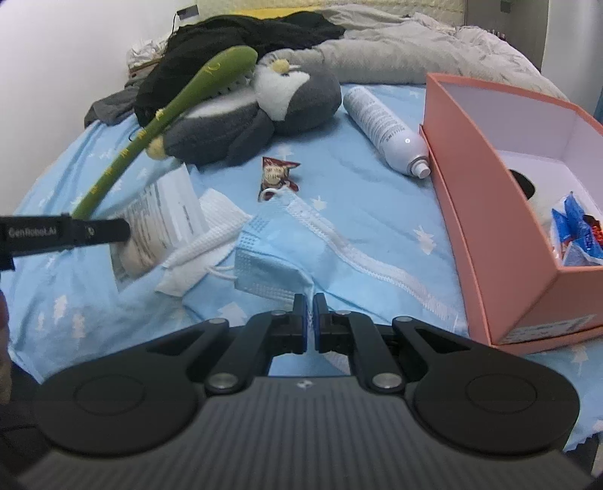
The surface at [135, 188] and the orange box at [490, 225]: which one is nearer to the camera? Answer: orange box at [490, 225]
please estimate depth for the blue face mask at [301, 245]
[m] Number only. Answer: 0.176
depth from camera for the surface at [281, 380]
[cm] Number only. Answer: 5.7
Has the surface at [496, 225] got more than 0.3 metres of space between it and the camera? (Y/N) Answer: N
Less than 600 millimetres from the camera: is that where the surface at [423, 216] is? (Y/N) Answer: Y
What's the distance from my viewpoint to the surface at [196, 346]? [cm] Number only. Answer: 6.9
